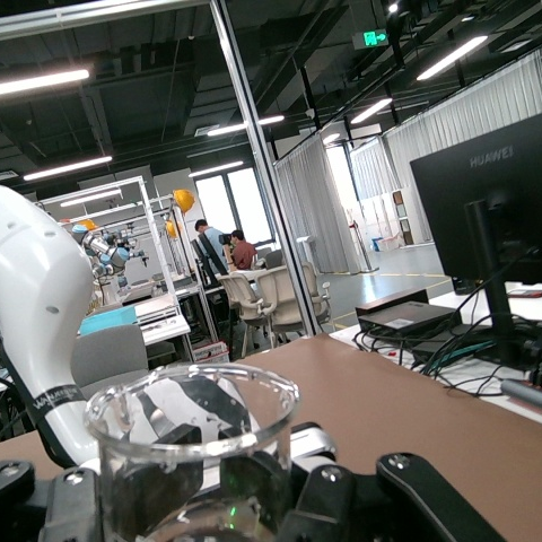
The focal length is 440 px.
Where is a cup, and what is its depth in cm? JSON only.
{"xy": [183, 473], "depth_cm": 9.7}
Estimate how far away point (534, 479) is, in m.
0.524
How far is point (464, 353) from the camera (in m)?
0.944
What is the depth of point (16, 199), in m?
0.540
